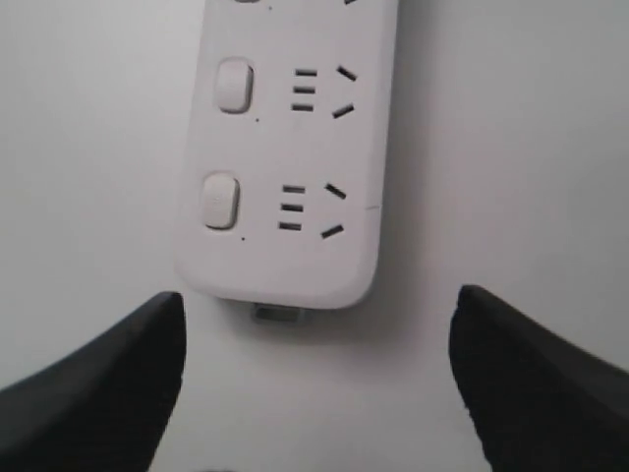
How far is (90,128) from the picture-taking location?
21.3cm

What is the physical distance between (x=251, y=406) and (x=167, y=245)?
72 millimetres

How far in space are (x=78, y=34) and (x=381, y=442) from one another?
214mm

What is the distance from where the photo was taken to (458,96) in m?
0.198

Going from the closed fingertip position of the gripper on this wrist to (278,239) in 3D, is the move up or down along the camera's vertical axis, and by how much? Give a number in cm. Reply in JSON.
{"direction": "up", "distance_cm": 2.4}

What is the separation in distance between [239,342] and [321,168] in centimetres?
7.8

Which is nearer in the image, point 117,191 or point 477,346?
point 477,346

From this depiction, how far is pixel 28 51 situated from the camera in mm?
222

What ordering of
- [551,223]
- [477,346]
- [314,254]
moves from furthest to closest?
[551,223]
[314,254]
[477,346]

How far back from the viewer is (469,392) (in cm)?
10.9

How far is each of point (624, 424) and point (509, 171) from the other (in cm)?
14.3

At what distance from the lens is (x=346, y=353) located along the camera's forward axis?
183mm

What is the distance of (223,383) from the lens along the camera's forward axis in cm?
18.7

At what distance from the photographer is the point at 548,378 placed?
77mm

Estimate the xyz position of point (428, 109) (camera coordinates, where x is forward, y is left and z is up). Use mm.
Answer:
(199, -48, 43)

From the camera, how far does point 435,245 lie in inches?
7.43

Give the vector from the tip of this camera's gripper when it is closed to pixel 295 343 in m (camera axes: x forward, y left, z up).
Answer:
(0.066, 0.008, -0.018)

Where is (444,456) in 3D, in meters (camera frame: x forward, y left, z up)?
(0.175, -0.047, -0.087)

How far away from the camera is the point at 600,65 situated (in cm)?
19.5

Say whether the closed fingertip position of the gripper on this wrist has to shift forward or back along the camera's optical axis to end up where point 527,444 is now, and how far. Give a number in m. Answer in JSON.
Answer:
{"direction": "back", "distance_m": 0.035}

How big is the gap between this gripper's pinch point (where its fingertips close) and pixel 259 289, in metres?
0.039

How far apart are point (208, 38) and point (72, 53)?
0.086 meters

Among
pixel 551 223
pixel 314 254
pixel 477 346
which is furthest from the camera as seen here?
pixel 551 223

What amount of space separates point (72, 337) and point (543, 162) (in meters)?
0.200

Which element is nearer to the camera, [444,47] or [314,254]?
[314,254]

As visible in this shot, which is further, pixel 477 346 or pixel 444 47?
pixel 444 47

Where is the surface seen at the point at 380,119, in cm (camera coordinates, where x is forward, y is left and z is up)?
(16.2, -2.3, 3.2)
